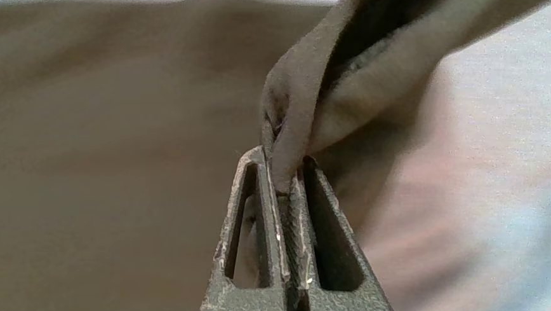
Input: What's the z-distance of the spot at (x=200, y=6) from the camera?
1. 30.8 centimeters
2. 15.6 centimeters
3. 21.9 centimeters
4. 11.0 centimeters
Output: 3
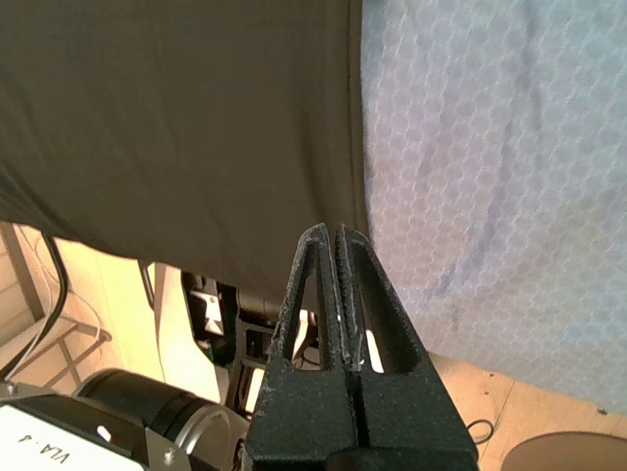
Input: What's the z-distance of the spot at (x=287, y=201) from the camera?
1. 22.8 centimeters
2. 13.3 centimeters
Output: 1
